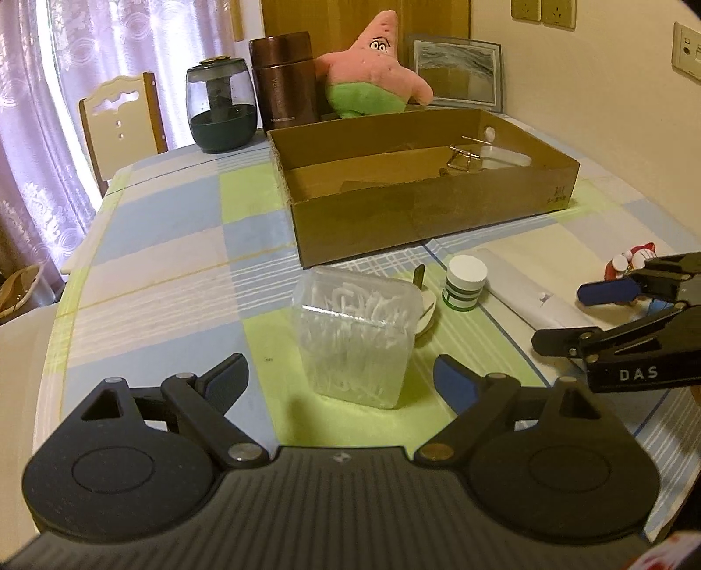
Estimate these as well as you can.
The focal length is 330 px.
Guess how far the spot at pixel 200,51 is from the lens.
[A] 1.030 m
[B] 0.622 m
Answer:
[A] 1.030 m
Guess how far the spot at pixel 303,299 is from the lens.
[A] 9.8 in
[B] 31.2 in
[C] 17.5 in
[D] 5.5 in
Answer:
[D] 5.5 in
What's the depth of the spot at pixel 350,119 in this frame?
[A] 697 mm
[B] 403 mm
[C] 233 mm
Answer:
[B] 403 mm
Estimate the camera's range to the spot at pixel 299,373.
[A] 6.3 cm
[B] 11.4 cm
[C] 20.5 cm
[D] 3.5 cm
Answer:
[C] 20.5 cm
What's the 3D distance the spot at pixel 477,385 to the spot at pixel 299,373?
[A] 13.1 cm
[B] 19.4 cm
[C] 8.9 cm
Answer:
[A] 13.1 cm
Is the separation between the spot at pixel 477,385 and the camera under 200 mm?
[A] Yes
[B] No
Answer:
[A] Yes
